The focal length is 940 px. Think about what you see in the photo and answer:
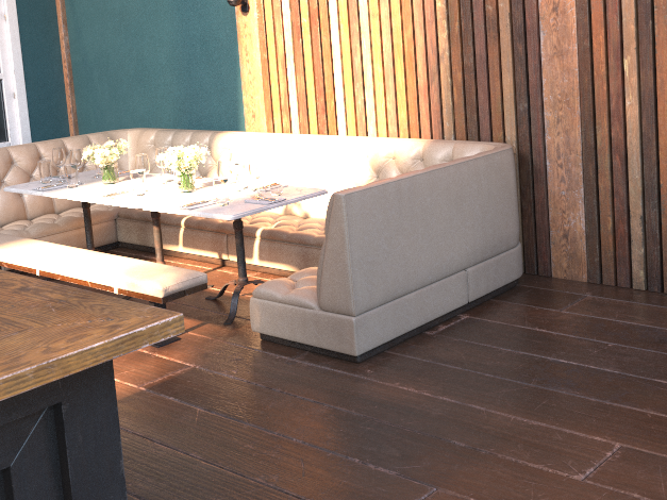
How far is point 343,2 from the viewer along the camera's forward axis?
21.4ft

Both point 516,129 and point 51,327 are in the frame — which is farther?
point 516,129

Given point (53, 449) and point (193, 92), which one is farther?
point (193, 92)

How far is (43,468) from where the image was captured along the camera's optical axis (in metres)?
2.34

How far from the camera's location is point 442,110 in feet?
20.2

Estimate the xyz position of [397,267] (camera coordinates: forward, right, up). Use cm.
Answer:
(485, 33, -9)

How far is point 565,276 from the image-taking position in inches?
229

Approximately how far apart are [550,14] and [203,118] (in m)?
3.48

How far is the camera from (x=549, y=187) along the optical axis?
573 cm

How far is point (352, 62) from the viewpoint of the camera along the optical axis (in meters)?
6.60

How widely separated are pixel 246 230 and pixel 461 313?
186 cm

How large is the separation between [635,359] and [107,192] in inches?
138

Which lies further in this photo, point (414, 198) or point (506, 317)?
point (506, 317)

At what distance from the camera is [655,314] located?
16.6ft

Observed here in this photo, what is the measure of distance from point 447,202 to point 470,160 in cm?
32

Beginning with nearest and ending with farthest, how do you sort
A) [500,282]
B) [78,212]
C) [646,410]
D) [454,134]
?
[646,410] < [500,282] < [454,134] < [78,212]

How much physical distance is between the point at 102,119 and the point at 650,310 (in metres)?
5.70

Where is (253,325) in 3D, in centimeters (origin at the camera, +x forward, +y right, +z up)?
(517, -42, -39)

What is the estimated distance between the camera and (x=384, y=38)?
6.33 m

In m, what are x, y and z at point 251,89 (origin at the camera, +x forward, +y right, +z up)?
(7.38, -0.65, 1.26)

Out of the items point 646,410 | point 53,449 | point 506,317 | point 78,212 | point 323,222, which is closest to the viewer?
point 53,449

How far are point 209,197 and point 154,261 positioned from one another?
1.56 meters

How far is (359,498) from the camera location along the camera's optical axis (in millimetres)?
3475
